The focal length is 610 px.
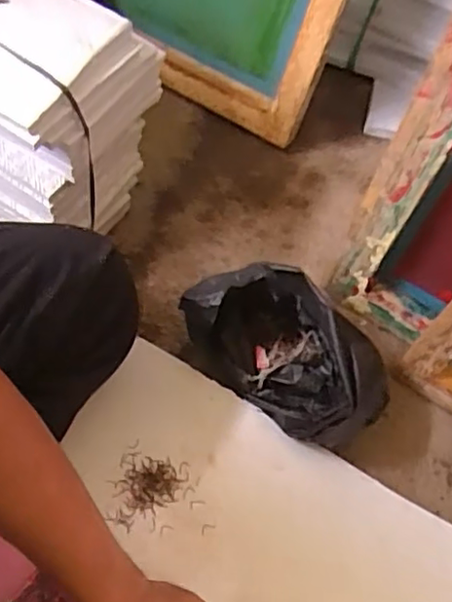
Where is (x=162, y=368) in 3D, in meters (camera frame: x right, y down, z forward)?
(-0.070, 0.075, 0.647)

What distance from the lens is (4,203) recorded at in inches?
25.61

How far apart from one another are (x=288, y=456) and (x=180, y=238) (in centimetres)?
30.0

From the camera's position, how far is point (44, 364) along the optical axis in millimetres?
493

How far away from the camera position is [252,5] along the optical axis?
0.851 metres

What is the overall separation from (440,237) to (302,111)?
0.255m

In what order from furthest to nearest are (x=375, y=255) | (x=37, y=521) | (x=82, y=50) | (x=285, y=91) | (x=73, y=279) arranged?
1. (x=285, y=91)
2. (x=375, y=255)
3. (x=82, y=50)
4. (x=73, y=279)
5. (x=37, y=521)

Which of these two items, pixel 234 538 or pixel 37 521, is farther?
pixel 234 538

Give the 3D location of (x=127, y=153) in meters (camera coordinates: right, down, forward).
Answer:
(-0.113, -0.158, 0.700)

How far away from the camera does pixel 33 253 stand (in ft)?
1.659

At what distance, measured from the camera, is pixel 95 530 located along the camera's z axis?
40.8 cm

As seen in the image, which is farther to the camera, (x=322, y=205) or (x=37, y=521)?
(x=322, y=205)

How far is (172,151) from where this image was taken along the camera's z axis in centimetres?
80.8

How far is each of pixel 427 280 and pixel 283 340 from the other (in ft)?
0.520

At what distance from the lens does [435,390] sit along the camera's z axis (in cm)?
66.3

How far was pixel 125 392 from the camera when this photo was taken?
63.0 cm

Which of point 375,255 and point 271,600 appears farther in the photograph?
point 375,255

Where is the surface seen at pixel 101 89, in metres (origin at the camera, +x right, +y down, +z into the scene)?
(-0.114, -0.183, 0.567)

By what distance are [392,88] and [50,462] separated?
2.336 ft

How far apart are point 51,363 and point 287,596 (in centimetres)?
30.9

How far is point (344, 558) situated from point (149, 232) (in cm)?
43.4

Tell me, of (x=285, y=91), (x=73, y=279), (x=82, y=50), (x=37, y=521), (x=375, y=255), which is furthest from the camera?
(x=285, y=91)

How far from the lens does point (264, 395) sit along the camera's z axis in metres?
0.639
